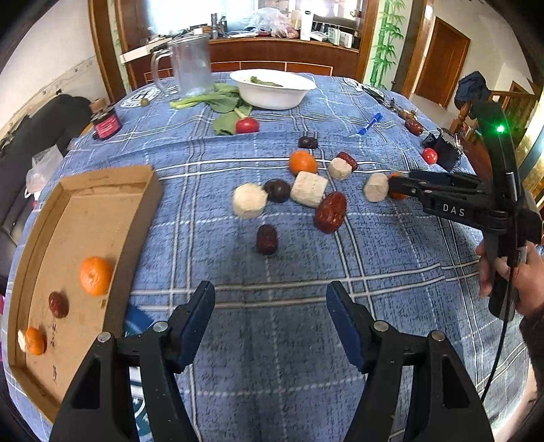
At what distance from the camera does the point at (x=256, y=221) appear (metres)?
0.201m
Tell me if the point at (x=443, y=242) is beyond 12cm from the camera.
Yep
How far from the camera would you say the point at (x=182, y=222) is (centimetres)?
19.6cm
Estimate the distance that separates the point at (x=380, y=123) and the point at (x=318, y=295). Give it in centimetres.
36.2cm
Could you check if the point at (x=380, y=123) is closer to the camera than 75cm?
Yep
